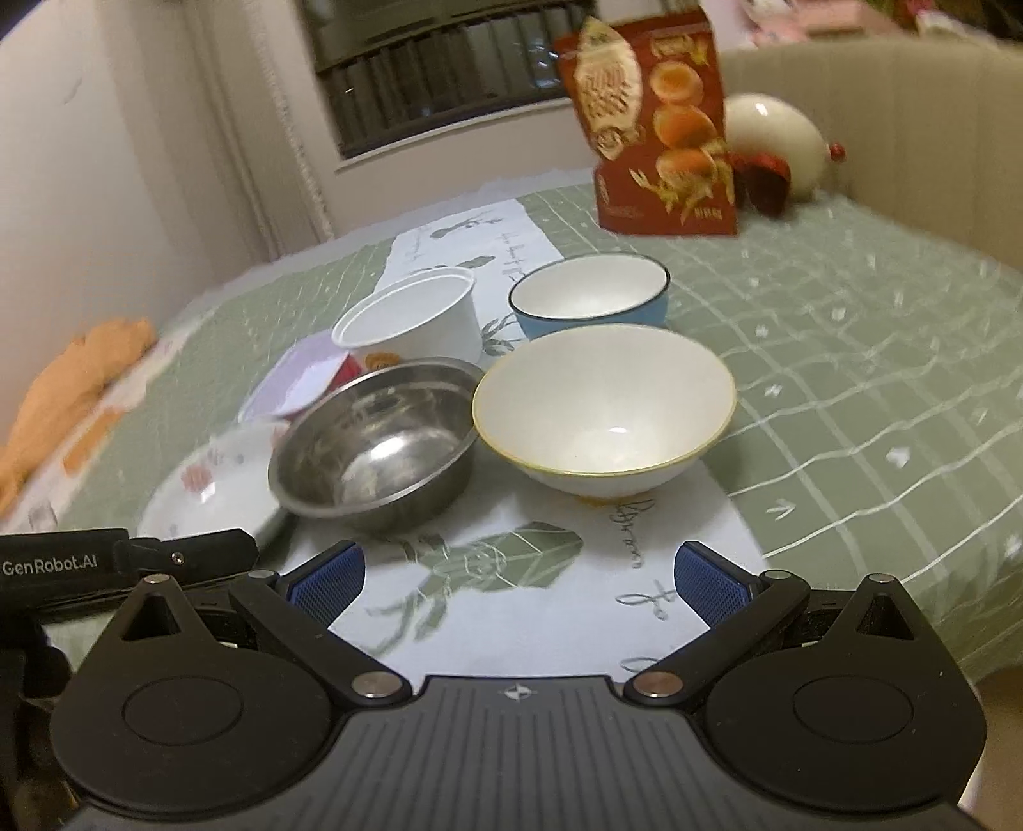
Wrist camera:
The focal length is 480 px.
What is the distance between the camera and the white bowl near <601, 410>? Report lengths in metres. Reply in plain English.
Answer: The white bowl near <601, 410> lies at roughly 0.33 metres from the camera.
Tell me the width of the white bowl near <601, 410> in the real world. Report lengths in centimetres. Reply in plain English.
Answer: For the white bowl near <601, 410>, the width is 16 centimetres.
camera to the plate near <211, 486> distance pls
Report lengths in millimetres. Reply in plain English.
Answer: The distance between the lens and the plate near <211, 486> is 402 millimetres.
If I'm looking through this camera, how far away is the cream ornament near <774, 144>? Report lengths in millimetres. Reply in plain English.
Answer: The cream ornament near <774, 144> is at a depth of 574 millimetres.
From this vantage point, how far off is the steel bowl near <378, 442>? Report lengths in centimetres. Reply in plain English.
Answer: The camera sees the steel bowl near <378, 442> at a depth of 38 centimetres.
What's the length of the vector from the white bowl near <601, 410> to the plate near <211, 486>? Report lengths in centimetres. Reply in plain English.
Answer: A string stretched from the white bowl near <601, 410> to the plate near <211, 486> would measure 38 centimetres.
